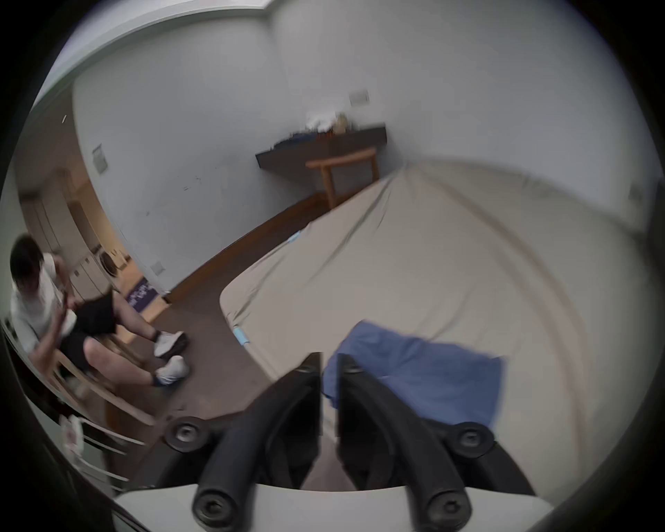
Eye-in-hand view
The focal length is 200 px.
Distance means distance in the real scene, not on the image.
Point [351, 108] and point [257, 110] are 83.6 cm apart.
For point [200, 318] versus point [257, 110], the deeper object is point [257, 110].
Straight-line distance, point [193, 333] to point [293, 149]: 142.3 cm.
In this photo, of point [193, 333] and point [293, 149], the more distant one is point [293, 149].
